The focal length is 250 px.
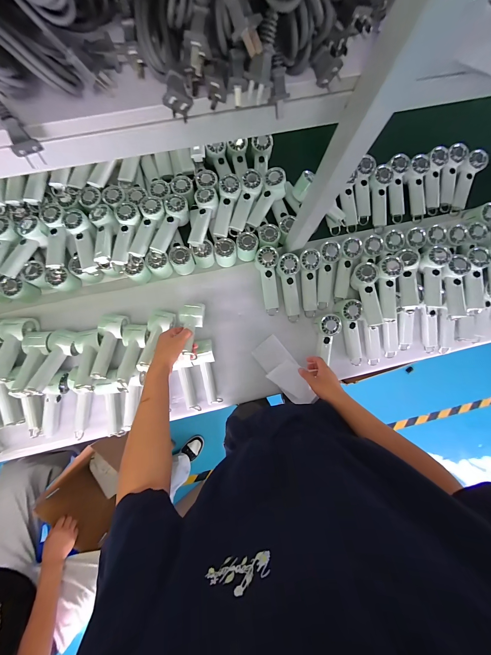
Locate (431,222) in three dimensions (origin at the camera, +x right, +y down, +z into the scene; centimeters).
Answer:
(60.2, -34.0, 79.3)

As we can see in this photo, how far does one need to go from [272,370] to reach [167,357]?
0.313 meters

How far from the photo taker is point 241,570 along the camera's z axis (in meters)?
0.254

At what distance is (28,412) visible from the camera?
64.0cm

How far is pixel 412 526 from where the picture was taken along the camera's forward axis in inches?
10.46

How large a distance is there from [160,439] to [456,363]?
173.0 centimetres

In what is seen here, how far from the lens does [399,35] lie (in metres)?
0.221

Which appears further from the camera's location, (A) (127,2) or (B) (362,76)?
(B) (362,76)

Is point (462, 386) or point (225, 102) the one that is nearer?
point (225, 102)

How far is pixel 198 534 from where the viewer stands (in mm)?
303

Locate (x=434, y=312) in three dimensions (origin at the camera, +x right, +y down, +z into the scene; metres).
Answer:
(0.547, -0.043, 0.709)

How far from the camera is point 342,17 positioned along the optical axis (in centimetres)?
28.8

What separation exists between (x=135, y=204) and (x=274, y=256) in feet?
1.346

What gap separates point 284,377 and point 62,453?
3.253 ft

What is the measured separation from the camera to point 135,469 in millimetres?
387

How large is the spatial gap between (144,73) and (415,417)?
1.806 m

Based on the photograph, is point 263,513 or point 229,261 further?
point 229,261

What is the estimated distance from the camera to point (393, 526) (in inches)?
10.71

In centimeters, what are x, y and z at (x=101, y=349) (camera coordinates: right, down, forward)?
(-37.5, 5.7, 64.0)

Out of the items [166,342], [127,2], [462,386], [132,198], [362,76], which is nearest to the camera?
[127,2]

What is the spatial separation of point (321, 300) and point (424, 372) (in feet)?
3.812

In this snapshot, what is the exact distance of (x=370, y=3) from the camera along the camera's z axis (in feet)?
0.899

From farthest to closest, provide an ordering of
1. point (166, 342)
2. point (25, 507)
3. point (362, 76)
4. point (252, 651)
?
1. point (25, 507)
2. point (166, 342)
3. point (362, 76)
4. point (252, 651)
